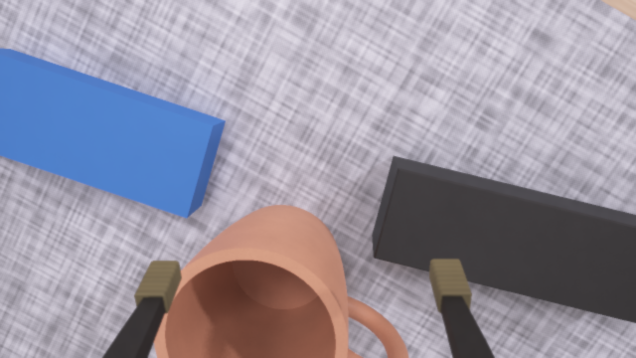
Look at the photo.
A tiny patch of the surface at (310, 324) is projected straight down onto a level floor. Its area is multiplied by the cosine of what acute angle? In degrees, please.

84

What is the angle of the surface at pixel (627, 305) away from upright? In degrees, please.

90

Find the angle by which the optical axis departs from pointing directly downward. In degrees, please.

12

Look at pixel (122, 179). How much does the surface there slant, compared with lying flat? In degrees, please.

0

